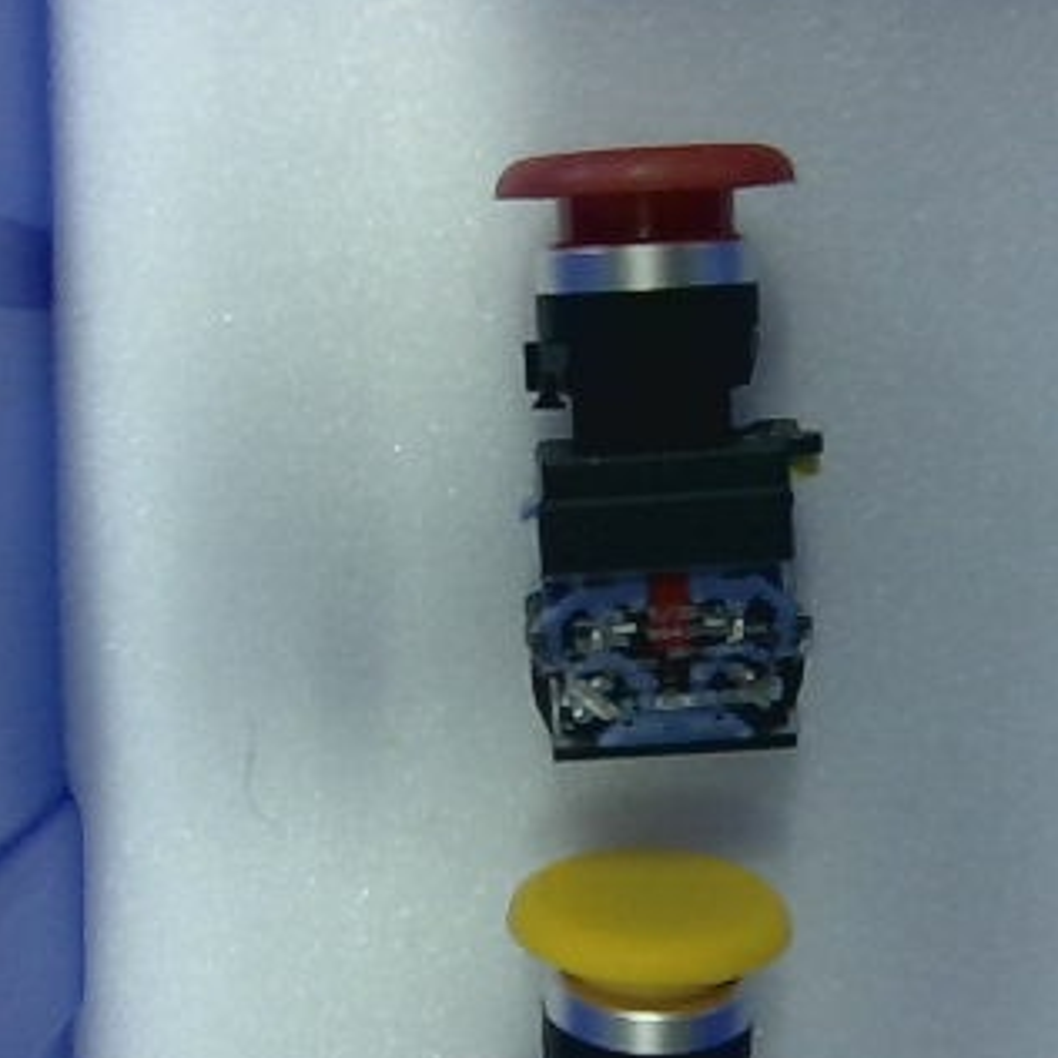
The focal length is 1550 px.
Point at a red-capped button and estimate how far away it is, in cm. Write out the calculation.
Position in the image: (621, 195)
Opposite edges: (642, 150), (647, 243)
Size in the image = √((647 - 642)² + (243 - 150)²) = 93 px
Actual size ≈ 1.2 cm
Distance from the camera = focal length · actual size / size in the image = 1550 · 1.2 / 93 = 20.0 cm
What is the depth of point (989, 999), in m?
0.235
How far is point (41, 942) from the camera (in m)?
0.215
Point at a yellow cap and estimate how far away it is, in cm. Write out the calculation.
Position in the image: (651, 925)
Opposite edges: (510, 927), (788, 927)
Size in the image = 788 - 510 = 278 px
Actual size ≈ 3.7 cm
Distance from the camera = focal length · actual size / size in the image = 1550 · 3.7 / 278 = 20.6 cm
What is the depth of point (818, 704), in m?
0.229
